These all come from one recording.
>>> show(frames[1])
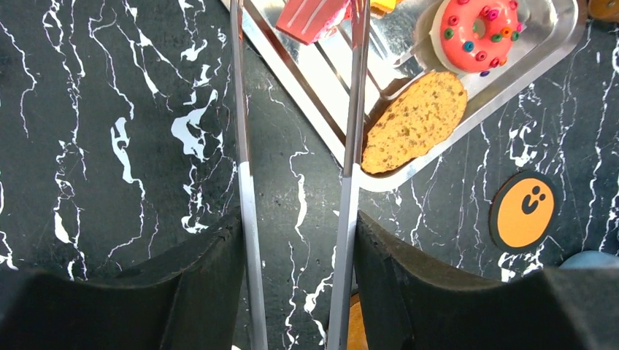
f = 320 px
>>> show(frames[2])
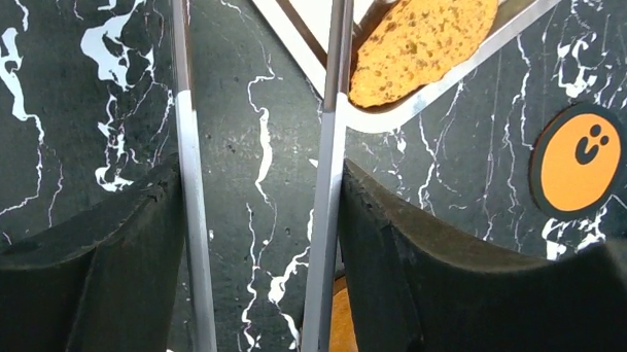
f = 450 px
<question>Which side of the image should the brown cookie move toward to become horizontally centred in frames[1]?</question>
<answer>Left.</answer>
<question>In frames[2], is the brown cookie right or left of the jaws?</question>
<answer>Right.</answer>
